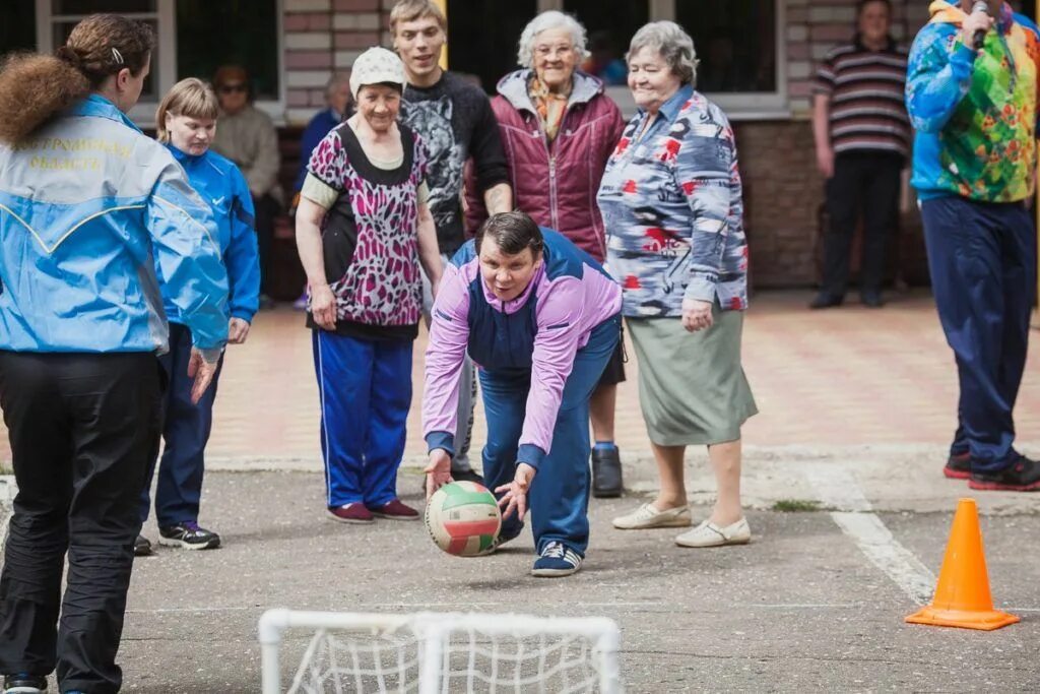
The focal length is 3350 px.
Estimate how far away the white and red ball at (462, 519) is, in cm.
1049.1
